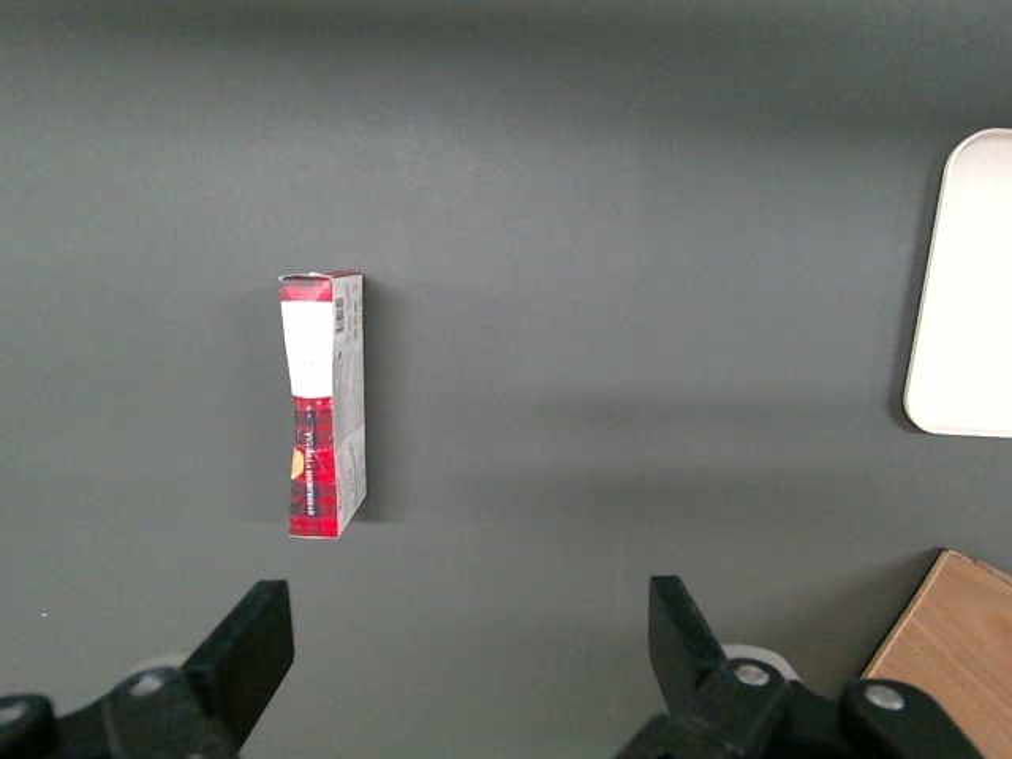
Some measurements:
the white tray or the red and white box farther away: The white tray
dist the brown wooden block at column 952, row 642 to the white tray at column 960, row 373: 23.7 cm
